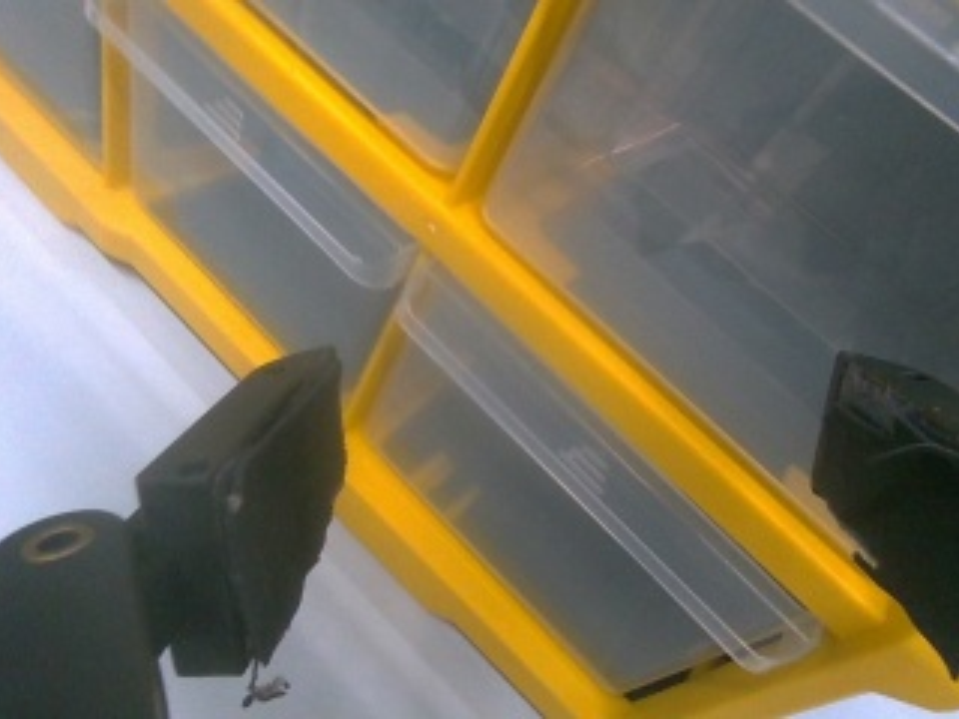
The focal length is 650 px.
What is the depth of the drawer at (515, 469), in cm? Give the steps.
Real span ≈ 11.2 cm
Edge pixels: (395, 357), (719, 660)
Span in the image = √((719 − 395)² + (660 − 357)²) = 444 px
Distance = focal length × real span ÷ span in the image = 650 × 11.2 ÷ 444 = 16.4 cm
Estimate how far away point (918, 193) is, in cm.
9.5
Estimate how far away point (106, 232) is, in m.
0.222
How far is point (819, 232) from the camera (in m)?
0.106
